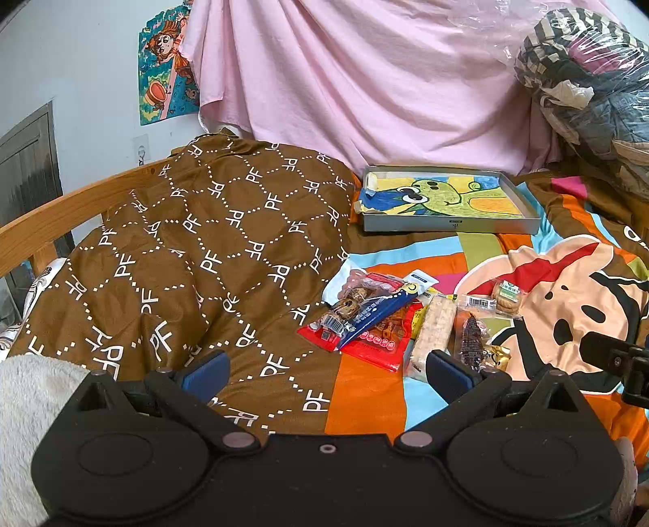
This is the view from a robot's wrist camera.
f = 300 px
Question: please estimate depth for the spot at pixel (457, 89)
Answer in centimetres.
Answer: Approximately 61.9 cm.

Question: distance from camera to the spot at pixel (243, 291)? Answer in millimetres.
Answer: Estimated at 396 mm.

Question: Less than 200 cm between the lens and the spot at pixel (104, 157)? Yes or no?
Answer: yes

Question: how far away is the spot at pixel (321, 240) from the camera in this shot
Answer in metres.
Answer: Depth: 0.472 m.

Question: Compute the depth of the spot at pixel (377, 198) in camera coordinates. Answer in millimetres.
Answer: 640 mm or so.

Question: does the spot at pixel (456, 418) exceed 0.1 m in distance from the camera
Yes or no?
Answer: no

